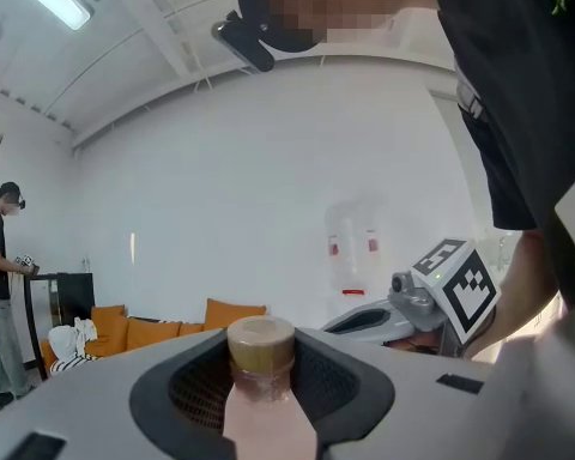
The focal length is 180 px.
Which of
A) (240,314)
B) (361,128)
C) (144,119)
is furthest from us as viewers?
(144,119)

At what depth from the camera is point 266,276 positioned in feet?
3.942

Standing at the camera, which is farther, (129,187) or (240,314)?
(129,187)

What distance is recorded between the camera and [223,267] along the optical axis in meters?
1.221

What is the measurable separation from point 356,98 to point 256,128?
0.900m

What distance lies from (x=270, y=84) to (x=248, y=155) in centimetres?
79.2

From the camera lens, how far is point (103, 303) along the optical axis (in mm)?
1200

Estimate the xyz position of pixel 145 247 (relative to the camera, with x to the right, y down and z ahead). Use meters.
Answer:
(-1.222, 0.138, 1.268)

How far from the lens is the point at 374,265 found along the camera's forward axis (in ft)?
3.087

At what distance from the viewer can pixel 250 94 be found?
1431mm

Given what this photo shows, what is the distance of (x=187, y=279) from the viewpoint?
1.216 metres

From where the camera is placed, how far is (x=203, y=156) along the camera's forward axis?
135.9 cm

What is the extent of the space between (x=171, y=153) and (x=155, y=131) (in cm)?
45.1

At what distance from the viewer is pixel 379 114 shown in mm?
1349

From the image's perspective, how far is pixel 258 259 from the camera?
122.0 cm

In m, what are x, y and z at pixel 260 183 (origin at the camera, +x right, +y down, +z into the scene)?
(-0.191, -0.341, 1.298)

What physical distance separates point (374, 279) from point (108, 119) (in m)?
3.039

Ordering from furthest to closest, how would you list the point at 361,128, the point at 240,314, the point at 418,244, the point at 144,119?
the point at 144,119 → the point at 361,128 → the point at 418,244 → the point at 240,314

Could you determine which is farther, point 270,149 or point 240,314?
point 270,149

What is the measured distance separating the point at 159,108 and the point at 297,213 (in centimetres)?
191.3

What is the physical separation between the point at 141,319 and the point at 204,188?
126.5 centimetres

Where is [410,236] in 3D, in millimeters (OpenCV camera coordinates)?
(878, 36, 1205)

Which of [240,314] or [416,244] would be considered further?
[416,244]
